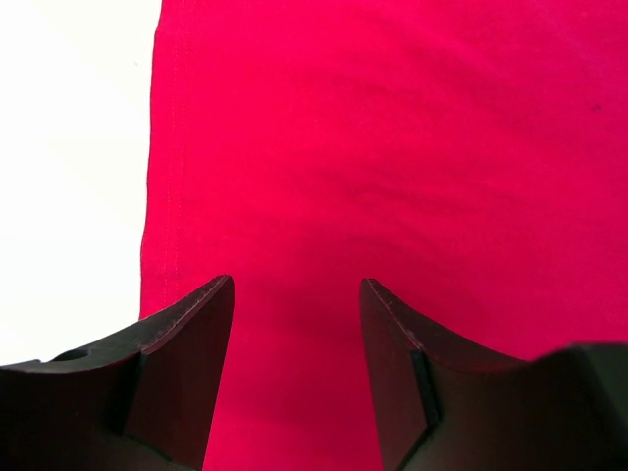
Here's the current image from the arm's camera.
1. Where along the depth axis is the point at <458, 432>, counting from the camera?
The depth is 6.0 centimeters.
2. How far away from the viewer does the point at <508, 107> sit?
20.5 centimeters, roughly.
3. Tell me how far into the scene the point at <207, 373> sits, measured from the camera.
That's 11.6 centimeters.
4. distance the point at <508, 107> and the point at <458, 432>
About 19.6 centimeters apart.
5. The point at <45, 268> — depth?
The point at <45, 268> sits about 22.6 centimeters away.
6. Please determine how far apart the point at <297, 423> and the point at <207, 373> are.
That's roughly 11.1 centimeters.
